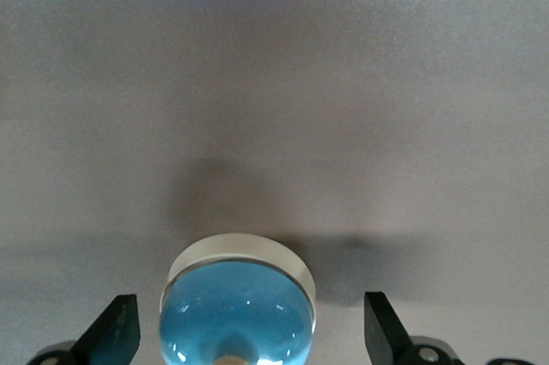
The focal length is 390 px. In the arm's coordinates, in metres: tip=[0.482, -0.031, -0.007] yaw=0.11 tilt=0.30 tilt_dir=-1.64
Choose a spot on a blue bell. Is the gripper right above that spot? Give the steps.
Blue bell: pixel (238, 327)
Where the gripper would land: (250, 299)
Offset right in the picture ≈ 0.000 m
Offset up in the picture ≈ 0.018 m (as if seen from straight overhead; perspective puts the point's pixel below the landing spot)
Picture right, in the arm's axes = (cos(yaw), sin(yaw)) = (cos(0.11), sin(0.11)) = (0.994, 0.110)
Picture up, in the arm's axes = (-sin(yaw), cos(yaw)) = (-0.110, 0.994)
Move = offset right * picture right + offset up * picture up = 0.000 * (0.994, 0.110) + 0.018 * (-0.110, 0.994) = (-0.002, 0.018) m
Target = tip + move = (0.482, -0.031) + (-0.002, 0.018) = (0.480, -0.013) m
Distance to move = sqrt((-0.002)^2 + 0.018^2) = 0.018 m
Lined up (within 0.02 m)? 0.018 < 0.02, so yes
